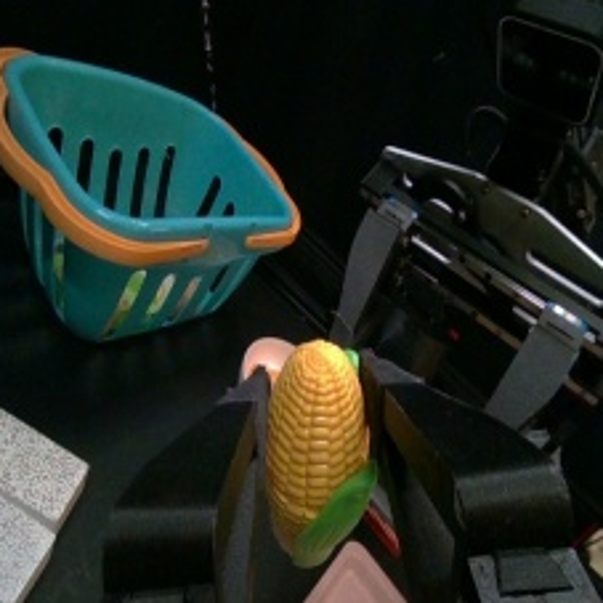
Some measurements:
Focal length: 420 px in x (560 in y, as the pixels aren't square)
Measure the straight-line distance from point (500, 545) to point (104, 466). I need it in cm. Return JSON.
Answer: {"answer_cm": 29.1}
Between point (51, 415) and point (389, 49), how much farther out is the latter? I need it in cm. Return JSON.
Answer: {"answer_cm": 28.0}
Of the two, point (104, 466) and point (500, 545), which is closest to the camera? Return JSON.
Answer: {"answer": "point (500, 545)"}
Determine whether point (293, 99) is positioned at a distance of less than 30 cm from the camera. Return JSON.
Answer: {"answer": false}
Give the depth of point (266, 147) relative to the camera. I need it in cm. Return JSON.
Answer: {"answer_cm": 66.8}
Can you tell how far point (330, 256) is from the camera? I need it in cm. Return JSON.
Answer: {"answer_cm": 66.6}
